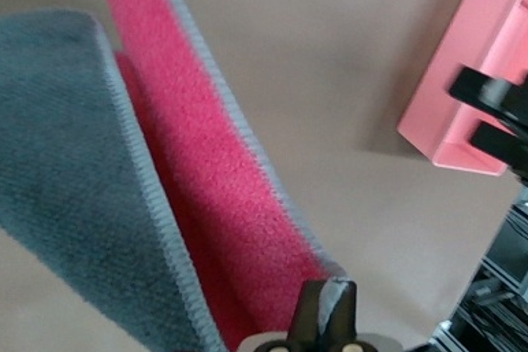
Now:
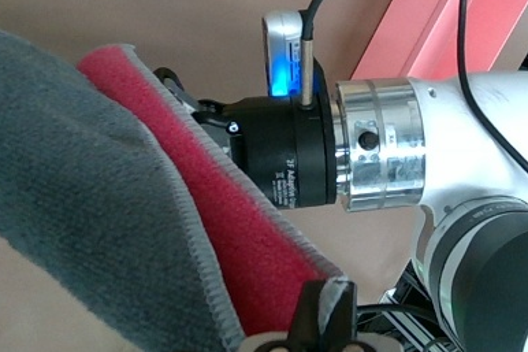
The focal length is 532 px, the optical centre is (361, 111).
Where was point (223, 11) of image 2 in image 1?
[288, 54]
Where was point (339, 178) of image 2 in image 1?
moved
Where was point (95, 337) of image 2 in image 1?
out of view
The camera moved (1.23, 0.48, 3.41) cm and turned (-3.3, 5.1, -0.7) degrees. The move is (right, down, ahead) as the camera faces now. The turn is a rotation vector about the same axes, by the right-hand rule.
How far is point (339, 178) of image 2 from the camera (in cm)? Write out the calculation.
Same point in image 1: it moved, so can't triangulate
Depth by eye ~ 35.6 cm
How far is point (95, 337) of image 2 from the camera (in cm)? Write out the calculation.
Same point in image 1: out of view, so can't triangulate
Depth by eye ~ 76.9 cm
